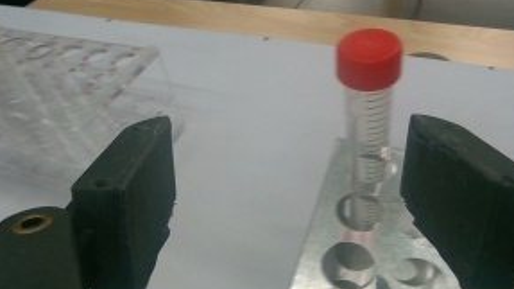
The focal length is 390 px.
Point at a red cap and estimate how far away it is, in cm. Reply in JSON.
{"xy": [368, 63], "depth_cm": 11.9}
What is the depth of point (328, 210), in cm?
15.2
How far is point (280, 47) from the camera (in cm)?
37.3
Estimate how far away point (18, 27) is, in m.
0.466
